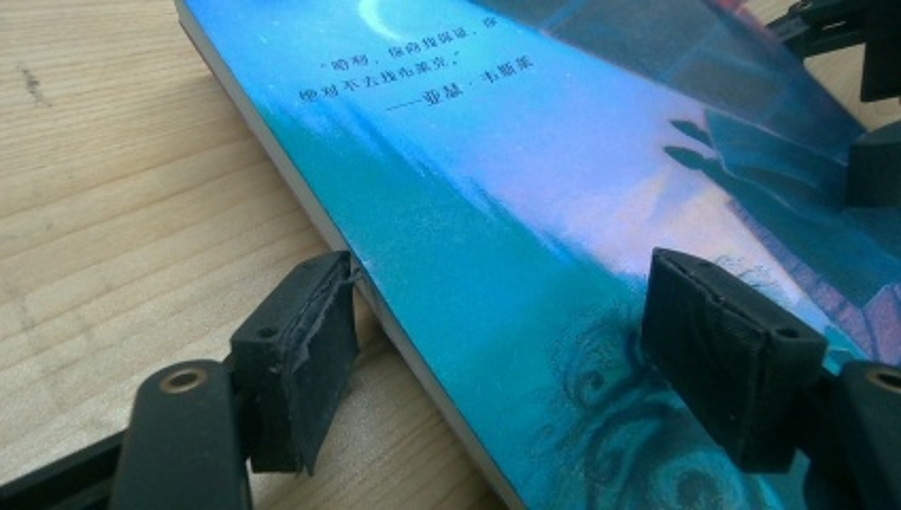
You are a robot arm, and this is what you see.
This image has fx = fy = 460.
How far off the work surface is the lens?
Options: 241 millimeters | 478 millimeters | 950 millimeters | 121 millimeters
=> 121 millimeters
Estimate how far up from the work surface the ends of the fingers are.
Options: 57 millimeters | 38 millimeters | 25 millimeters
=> 25 millimeters
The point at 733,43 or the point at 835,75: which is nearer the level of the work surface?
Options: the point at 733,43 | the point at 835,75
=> the point at 835,75
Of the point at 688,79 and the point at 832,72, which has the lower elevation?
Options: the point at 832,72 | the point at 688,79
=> the point at 832,72
